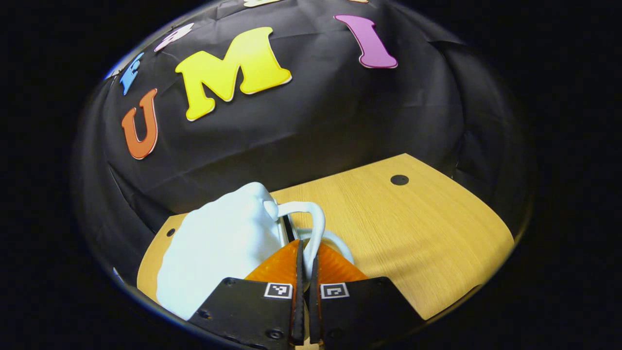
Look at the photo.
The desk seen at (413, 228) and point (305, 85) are 45.2 cm apart.
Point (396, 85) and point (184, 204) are 92.1 cm apart.
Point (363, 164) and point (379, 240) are 30.0 cm apart.
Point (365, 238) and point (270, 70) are 49.9 cm apart.
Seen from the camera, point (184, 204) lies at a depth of 46.7 cm.
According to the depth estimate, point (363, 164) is 47.6 cm from the camera.
